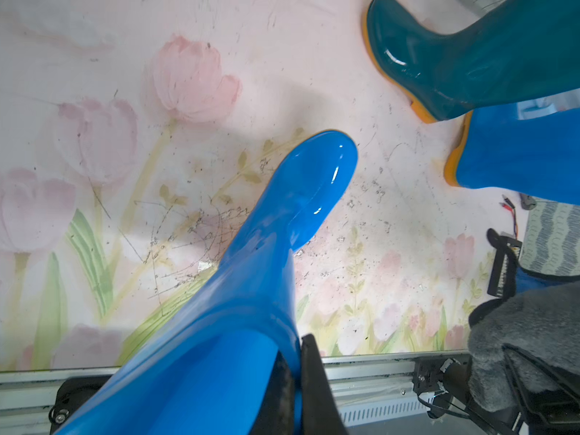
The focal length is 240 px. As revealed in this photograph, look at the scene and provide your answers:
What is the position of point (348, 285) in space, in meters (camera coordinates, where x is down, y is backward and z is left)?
(0.117, -0.451, -0.108)

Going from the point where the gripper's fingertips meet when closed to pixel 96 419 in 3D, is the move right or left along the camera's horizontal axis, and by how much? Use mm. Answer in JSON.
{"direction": "left", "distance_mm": 97}

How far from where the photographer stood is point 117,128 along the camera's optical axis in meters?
0.311

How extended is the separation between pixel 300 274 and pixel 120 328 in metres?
0.260

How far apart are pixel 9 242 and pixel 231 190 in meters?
0.254

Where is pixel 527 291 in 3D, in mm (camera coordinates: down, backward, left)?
(61, -210, -210)

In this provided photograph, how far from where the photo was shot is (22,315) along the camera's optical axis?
30.0cm

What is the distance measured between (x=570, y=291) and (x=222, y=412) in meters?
0.259

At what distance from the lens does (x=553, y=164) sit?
0.359 meters

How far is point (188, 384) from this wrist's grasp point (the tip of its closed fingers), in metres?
0.045

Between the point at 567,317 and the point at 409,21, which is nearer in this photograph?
the point at 567,317

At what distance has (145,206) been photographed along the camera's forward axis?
330mm

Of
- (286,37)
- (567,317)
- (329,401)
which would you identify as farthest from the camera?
(286,37)

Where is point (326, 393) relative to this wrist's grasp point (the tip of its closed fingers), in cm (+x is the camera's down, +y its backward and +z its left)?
(-0.3, 2.8, -0.7)

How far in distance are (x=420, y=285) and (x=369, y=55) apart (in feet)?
1.441

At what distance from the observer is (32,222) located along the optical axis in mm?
293

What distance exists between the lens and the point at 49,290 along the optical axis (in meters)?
0.305

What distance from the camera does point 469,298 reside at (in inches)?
22.72

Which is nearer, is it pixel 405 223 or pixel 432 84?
pixel 432 84

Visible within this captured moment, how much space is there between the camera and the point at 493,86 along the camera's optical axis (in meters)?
0.348

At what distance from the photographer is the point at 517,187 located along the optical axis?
39.7 cm

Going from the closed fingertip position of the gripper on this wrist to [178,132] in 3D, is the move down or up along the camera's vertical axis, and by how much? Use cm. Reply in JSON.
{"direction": "up", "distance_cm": 15.7}

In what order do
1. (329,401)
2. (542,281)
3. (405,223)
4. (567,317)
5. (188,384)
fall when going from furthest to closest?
(405,223)
(542,281)
(567,317)
(188,384)
(329,401)

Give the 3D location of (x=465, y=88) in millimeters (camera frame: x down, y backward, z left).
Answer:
(-191, -371, -278)

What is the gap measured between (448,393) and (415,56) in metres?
0.661

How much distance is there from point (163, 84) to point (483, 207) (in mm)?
685

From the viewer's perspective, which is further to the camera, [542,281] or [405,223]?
[405,223]
